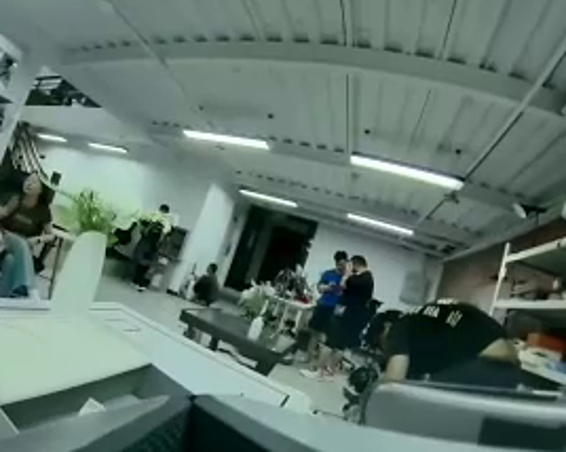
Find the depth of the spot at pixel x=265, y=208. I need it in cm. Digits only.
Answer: 483.0
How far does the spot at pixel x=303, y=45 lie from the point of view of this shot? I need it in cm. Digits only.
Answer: 244.0
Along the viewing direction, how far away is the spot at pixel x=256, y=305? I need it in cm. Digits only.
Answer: 172.1
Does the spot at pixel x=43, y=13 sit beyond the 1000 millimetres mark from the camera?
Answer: Yes.
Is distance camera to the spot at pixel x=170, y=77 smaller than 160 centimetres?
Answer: No.
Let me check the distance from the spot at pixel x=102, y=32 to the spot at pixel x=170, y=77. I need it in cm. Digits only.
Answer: 86.9
